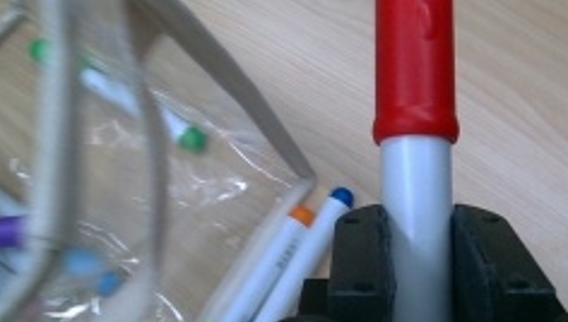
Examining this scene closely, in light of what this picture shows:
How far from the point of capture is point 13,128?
363mm

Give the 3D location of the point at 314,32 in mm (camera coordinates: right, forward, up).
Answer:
(22, 357, 85)

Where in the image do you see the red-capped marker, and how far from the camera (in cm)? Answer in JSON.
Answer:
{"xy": [417, 104], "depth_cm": 11.2}

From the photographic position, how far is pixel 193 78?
35.7 centimetres

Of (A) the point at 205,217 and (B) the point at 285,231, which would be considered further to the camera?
(A) the point at 205,217

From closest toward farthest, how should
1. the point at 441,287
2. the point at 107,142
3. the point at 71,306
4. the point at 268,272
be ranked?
1. the point at 441,287
2. the point at 268,272
3. the point at 71,306
4. the point at 107,142

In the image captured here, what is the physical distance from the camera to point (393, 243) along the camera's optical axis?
108 millimetres

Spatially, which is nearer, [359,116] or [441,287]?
[441,287]

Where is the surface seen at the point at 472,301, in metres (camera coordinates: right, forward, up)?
(0.032, 0.083, -0.024)

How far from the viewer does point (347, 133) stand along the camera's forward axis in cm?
32.4

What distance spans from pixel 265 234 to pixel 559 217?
16.9cm

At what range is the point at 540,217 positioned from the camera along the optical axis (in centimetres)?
28.1

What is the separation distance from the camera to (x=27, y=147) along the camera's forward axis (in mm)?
356

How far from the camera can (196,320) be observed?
29.2 cm

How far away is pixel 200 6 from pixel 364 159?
160 millimetres

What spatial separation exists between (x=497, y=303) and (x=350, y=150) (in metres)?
0.25

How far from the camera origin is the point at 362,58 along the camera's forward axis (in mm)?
343

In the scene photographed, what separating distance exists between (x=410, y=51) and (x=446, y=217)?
0.126 ft
